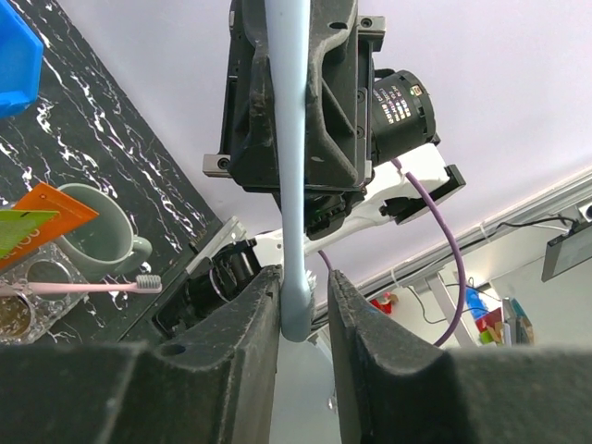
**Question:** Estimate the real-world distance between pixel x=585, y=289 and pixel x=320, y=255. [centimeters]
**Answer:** Best guess: 317.9 cm.

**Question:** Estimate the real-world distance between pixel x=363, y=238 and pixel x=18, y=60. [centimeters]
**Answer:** Best guess: 65.5 cm.

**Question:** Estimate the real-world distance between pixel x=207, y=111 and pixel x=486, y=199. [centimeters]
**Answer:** Best guess: 59.7 cm.

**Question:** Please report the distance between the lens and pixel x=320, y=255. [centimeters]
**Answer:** 90.3 cm or so.

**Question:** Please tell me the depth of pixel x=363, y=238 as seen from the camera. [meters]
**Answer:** Roughly 0.870 m from the viewpoint.

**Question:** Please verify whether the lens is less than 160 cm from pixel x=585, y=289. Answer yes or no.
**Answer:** no

